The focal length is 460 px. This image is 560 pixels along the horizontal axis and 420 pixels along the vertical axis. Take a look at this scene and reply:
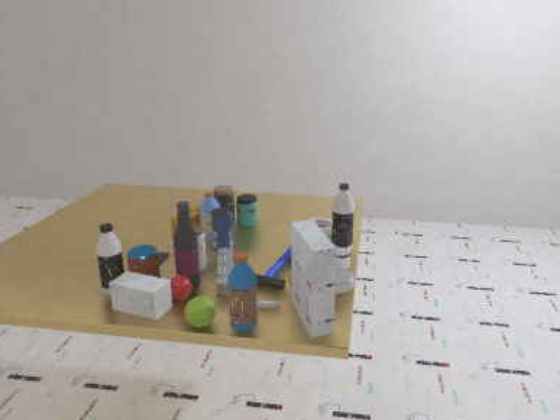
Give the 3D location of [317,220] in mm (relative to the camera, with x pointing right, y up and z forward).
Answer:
(133, -42, 1603)

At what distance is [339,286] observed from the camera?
3.898 ft

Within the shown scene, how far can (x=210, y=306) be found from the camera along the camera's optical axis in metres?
1.07

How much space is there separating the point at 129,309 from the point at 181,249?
7.05 inches

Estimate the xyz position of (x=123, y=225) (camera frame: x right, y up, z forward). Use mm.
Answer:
(-532, -54, 1641)

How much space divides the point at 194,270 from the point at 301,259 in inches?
12.81

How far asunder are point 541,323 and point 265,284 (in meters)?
1.74

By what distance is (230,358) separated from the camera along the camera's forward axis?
6.918 ft

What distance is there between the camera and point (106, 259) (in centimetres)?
119.8

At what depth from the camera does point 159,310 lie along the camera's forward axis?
1128 mm

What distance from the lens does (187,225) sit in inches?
46.83

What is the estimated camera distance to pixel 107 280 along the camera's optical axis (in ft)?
4.00

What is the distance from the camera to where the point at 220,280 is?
1.21 meters

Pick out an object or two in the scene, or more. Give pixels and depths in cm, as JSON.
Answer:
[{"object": "box", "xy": [141, 294], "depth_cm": 111.4}, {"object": "bottle", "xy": [242, 294], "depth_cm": 104.1}, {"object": "can", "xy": [222, 228], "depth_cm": 140.9}]

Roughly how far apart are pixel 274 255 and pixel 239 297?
0.38 metres
